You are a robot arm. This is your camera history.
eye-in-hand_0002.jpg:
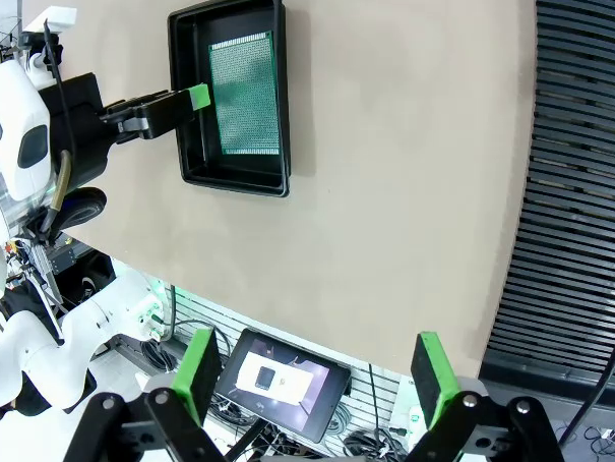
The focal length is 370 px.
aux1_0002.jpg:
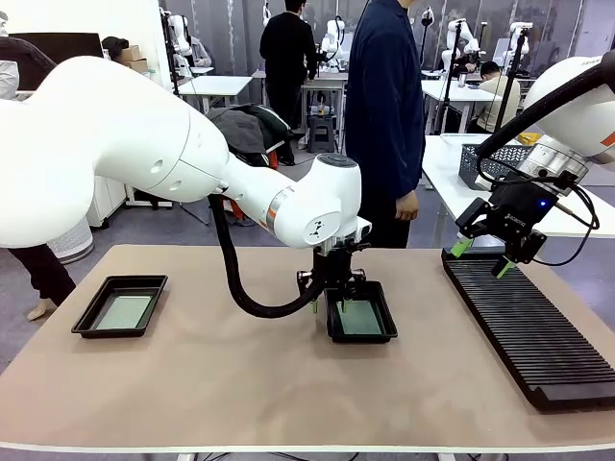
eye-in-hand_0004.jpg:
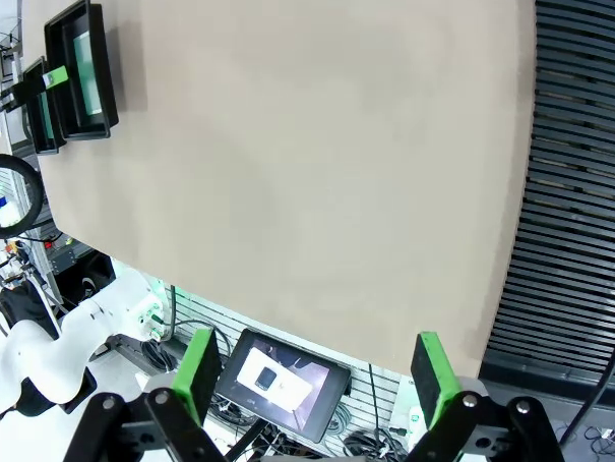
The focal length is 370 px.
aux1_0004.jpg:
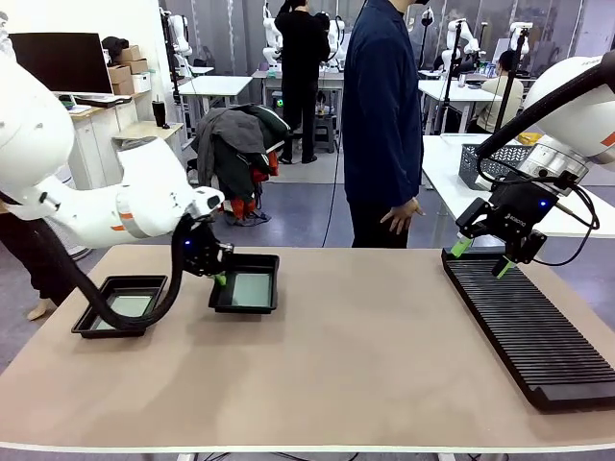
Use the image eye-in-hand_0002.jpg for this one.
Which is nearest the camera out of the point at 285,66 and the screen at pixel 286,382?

The point at 285,66.

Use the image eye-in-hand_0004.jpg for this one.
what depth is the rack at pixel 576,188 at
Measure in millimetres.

210 mm.

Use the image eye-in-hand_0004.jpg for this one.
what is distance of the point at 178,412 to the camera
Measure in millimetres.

81 mm.

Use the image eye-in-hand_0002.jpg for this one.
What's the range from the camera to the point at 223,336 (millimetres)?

799 mm.

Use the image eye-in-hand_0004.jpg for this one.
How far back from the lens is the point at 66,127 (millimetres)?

460 mm.

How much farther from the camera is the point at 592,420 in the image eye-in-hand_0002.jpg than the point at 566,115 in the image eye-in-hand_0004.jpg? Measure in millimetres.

38 mm.

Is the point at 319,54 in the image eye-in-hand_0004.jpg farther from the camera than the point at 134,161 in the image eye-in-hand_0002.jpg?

No.

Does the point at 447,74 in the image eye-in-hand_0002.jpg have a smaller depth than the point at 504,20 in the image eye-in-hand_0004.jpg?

No.

